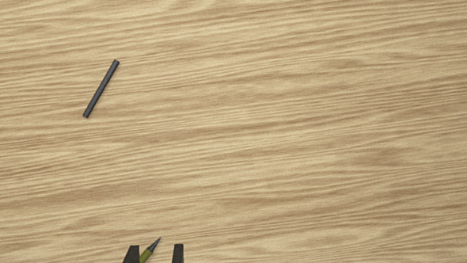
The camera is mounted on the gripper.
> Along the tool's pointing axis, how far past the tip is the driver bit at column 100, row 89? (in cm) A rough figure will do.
23
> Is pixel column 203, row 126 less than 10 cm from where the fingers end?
no
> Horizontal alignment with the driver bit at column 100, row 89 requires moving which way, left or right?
left
